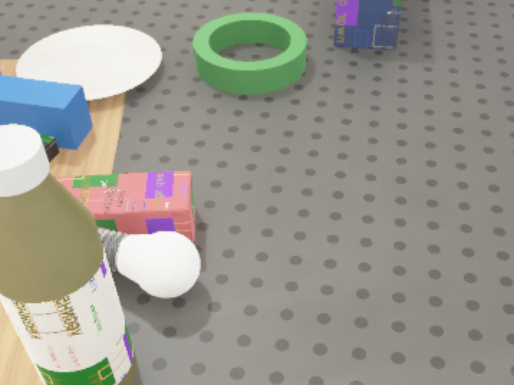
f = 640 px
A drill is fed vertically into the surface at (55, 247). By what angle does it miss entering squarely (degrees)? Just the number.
68
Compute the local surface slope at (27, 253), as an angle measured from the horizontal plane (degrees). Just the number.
68
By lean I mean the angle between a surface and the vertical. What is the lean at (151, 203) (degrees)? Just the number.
89
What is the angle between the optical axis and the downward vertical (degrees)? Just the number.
48
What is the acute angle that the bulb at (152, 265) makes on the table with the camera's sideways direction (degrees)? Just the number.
20
